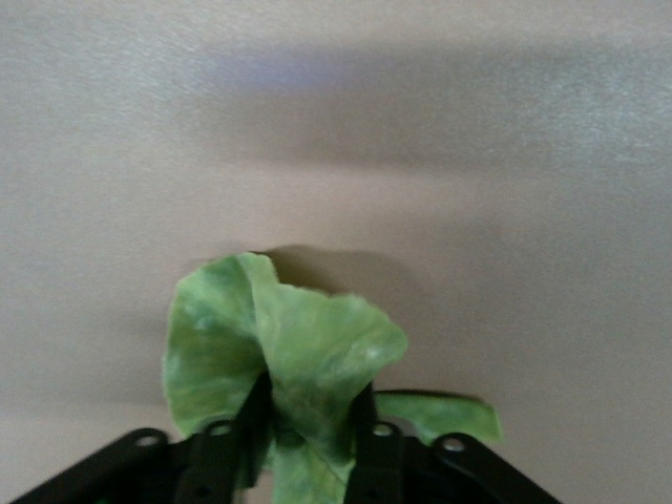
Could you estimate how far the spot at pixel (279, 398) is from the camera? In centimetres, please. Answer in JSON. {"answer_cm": 12.7}
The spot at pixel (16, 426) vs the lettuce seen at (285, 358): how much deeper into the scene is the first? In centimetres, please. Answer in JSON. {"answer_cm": 4.0}
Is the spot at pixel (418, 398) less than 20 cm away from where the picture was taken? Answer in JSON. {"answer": true}
